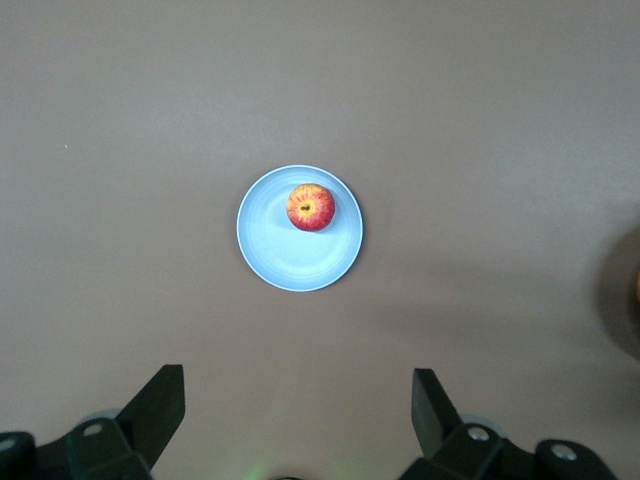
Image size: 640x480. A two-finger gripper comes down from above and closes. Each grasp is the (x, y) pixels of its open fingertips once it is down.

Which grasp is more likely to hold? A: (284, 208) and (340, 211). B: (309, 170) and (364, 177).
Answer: A

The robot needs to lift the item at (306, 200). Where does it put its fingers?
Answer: [[301, 179], [322, 234]]

